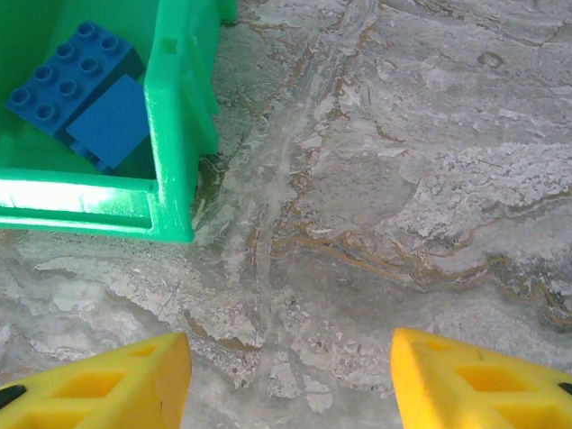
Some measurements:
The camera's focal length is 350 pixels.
Point (104, 290) appears at a camera distance of 0.172 m.
Point (66, 381) appears at a camera distance of 0.067 m.
Point (317, 321) appears at a camera distance of 0.167 m.
Point (159, 369) appears at a camera distance of 0.074 m.
Point (143, 39) appears at a camera distance of 0.208 m.
